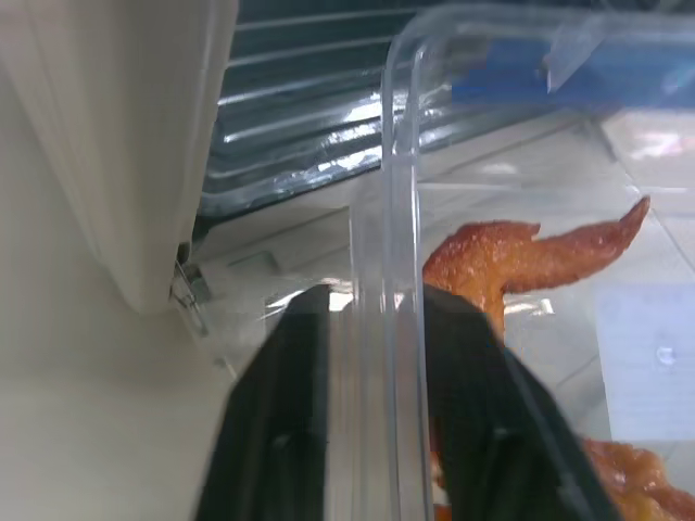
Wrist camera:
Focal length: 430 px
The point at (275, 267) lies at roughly 15.0 centimeters from the camera.
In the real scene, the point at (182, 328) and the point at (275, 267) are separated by 3.6 centimeters, point to point.
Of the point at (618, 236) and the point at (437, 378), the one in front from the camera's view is the point at (437, 378).
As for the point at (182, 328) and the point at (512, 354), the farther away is the point at (182, 328).
